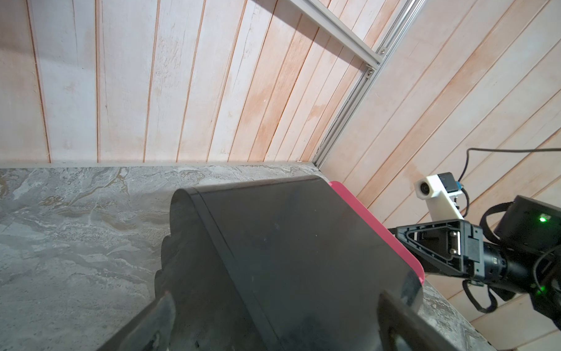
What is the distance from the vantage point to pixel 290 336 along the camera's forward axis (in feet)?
0.363

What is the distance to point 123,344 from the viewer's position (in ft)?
0.204

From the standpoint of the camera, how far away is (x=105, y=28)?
30.0 cm

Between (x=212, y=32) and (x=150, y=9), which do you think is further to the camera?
(x=212, y=32)

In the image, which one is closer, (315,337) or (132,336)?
(132,336)

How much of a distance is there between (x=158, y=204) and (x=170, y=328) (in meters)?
0.317

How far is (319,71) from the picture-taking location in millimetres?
605

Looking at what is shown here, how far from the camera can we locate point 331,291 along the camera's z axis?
14.9cm

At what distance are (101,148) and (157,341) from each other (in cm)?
43.4

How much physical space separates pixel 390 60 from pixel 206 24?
0.573 m

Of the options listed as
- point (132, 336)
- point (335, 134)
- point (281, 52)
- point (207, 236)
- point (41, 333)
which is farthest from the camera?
point (335, 134)

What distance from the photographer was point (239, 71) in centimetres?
46.3

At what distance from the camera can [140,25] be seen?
12.70 inches

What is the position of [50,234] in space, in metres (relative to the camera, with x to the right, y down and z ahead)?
(-0.294, 0.070, 0.254)

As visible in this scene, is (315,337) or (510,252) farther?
(510,252)

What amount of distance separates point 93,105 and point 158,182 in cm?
15.3

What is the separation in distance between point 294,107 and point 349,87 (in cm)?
23.6

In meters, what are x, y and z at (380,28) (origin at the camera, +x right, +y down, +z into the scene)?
(0.292, -0.403, 0.635)

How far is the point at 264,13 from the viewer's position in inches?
16.79

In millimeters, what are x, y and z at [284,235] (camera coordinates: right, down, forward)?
(2, 46, 169)

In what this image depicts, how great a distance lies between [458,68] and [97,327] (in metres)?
0.867

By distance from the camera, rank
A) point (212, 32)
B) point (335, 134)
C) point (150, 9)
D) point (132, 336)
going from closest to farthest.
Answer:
point (132, 336) < point (150, 9) < point (212, 32) < point (335, 134)

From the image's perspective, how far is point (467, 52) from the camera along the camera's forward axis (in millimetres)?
563
